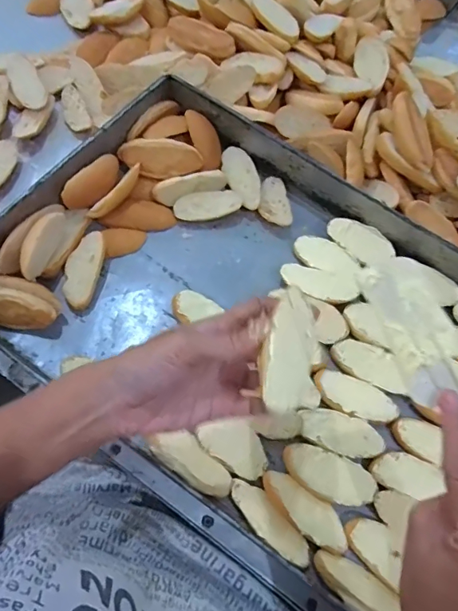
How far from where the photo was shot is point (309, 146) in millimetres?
526

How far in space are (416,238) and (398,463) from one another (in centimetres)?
24.2

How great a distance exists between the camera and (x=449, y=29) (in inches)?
28.33

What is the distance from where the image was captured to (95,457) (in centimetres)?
48.6

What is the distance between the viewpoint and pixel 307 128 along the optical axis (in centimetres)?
54.9

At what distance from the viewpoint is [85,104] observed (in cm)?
56.8

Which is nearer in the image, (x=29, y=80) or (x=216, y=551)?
(x=216, y=551)

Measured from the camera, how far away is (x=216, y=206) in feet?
1.72

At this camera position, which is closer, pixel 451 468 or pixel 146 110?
pixel 451 468

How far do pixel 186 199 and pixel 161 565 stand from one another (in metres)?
0.37

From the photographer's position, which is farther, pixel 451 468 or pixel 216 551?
pixel 216 551

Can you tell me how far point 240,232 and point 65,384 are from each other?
30.4 cm

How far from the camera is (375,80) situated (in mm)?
567

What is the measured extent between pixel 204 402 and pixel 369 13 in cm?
67.1

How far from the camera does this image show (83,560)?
263 mm

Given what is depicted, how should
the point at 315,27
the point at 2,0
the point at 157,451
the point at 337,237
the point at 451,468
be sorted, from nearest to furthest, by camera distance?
the point at 451,468
the point at 157,451
the point at 337,237
the point at 315,27
the point at 2,0

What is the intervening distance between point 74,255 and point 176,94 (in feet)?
0.78

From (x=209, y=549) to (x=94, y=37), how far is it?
65.0cm

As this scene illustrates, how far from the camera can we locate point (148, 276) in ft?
1.66

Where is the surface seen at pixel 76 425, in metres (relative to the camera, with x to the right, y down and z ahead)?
(-0.100, 0.079, 0.296)

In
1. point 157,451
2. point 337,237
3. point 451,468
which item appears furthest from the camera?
point 337,237

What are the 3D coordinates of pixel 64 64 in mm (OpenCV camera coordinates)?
(-217, -317, 589)

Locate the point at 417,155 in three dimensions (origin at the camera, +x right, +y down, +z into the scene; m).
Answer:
(0.213, -0.169, 0.506)
